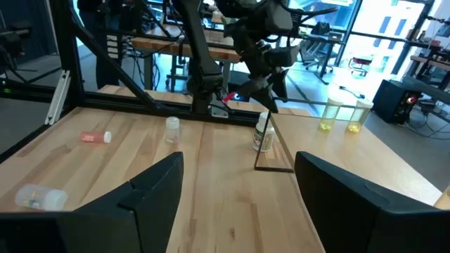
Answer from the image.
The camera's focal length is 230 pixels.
The range from the camera to the white cap at column 55, row 199 is 14.0 in.
Relative to the end effector, the white cap at column 55, row 199 falls on the left.
To line up on the white cap at column 55, row 199, the camera view shows the gripper should go down.
